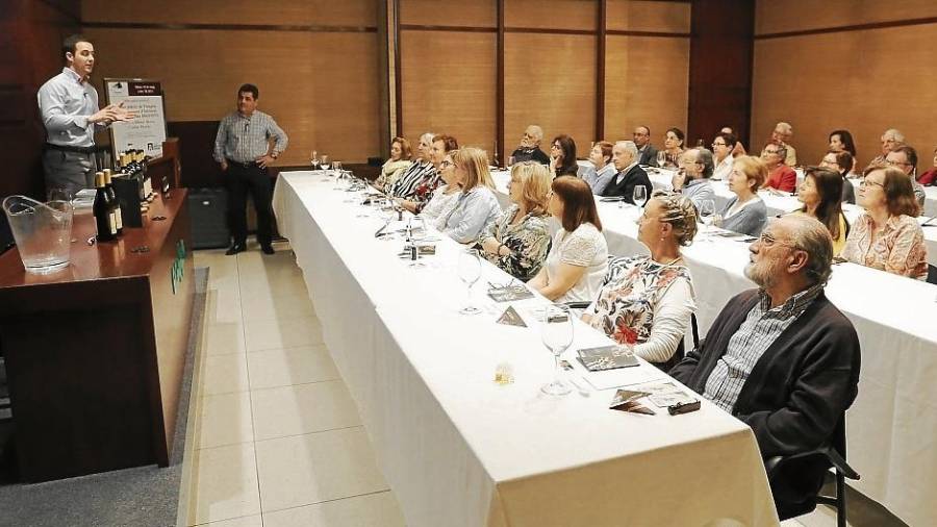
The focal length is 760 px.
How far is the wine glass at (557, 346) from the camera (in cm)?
193.8
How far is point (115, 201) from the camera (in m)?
3.48
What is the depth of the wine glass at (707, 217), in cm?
487.9
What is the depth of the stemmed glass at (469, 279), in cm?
273.4
